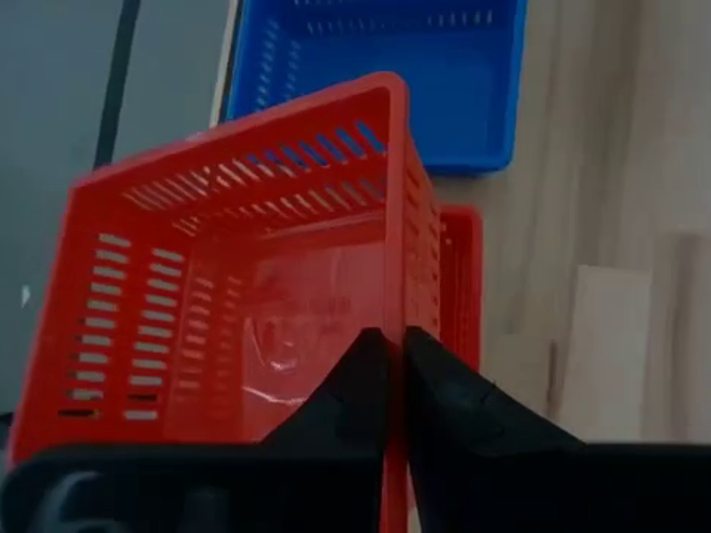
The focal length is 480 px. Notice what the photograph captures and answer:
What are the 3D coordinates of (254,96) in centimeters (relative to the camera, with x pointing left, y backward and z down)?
(6.0, -28.4, -10.0)

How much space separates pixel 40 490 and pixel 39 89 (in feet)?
6.28

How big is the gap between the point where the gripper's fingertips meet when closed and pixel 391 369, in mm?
17

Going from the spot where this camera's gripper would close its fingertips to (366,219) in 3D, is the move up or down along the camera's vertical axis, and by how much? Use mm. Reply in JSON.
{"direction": "up", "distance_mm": 37}

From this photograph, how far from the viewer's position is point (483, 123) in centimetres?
29.1

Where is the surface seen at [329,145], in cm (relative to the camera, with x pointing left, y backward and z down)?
(0.8, -14.7, -3.7)

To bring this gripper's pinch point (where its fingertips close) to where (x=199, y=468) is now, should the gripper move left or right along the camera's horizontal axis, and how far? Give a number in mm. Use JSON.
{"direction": "left", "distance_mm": 21}

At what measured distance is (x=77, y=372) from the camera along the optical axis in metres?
0.17

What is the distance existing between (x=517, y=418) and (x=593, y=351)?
0.28 metres

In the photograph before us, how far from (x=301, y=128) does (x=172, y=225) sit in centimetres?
8.5

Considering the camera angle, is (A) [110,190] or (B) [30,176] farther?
(B) [30,176]

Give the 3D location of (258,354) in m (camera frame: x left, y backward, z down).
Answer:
(0.037, -0.185, 0.034)

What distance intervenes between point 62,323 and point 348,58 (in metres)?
0.24

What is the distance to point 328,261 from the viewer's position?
0.588ft

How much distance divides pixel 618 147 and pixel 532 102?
6.4 centimetres

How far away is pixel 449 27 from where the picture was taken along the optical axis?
30.4 centimetres

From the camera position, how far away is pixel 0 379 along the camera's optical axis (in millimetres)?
1459

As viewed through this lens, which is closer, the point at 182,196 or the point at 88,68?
the point at 182,196

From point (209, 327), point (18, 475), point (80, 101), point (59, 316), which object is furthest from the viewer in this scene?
point (80, 101)

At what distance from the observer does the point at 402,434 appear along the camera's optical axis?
0.10 metres

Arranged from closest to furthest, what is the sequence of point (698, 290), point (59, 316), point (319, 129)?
point (319, 129), point (59, 316), point (698, 290)

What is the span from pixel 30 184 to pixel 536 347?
5.566ft

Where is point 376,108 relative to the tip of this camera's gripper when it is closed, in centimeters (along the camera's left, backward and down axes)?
(0.4, -2.0, -6.3)

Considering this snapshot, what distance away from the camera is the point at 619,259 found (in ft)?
1.01

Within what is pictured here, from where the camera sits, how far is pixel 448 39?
306 millimetres

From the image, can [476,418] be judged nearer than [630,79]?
Yes

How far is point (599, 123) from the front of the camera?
319mm
